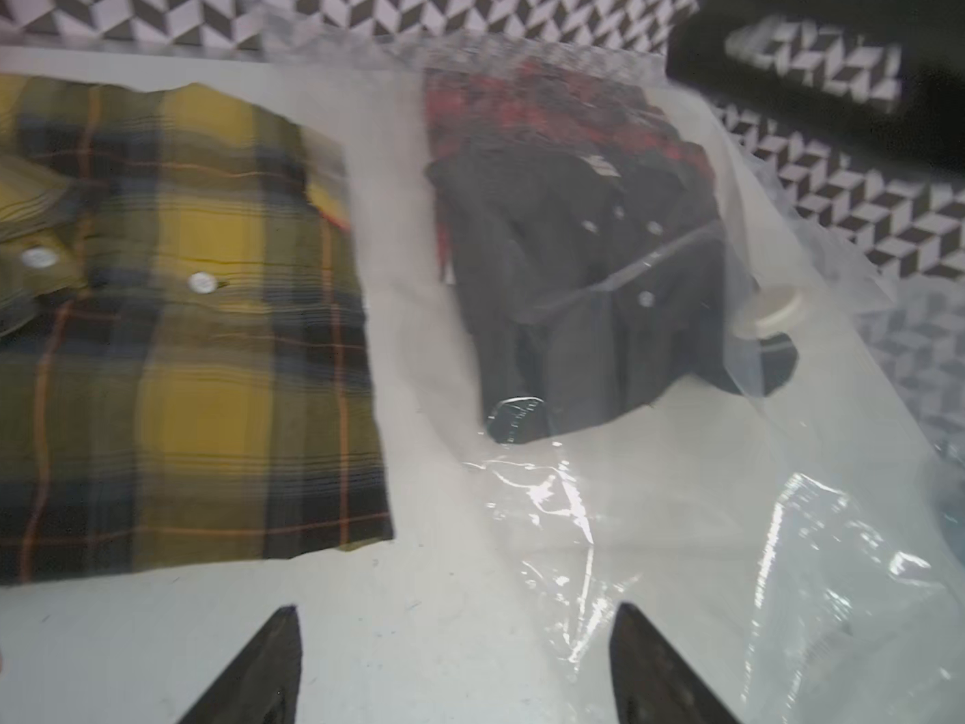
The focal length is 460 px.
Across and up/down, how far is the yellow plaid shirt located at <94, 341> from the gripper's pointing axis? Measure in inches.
7.0 in to the left, 1.0 in down
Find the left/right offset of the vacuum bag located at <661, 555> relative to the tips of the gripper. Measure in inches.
7.0 in to the right
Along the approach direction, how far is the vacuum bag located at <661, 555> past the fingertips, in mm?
~170 mm
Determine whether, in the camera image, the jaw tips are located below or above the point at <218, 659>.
above
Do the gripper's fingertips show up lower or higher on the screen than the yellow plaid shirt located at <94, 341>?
lower
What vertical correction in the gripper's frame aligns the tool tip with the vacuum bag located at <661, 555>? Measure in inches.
7.6 in down
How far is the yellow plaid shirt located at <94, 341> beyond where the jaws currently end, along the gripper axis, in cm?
~16.2 cm
